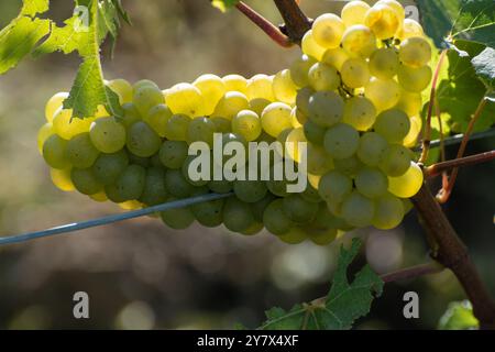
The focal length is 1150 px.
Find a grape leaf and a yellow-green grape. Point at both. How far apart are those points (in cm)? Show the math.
Grape leaf: at (334, 301), depth ~ 46.9 cm
Yellow-green grape: at (210, 90), depth ~ 46.0 cm
Difference in the image plane ~ 9.9 cm
Depth difference = 46.9 - 46.0 = 0.9 cm
Straight-line distance = sqrt(difference in the image plane**2 + depth difference**2) = sqrt(9.9**2 + 0.9**2) = 9.9 cm
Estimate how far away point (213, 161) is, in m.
0.452
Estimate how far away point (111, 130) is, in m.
0.456
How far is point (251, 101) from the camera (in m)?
0.456
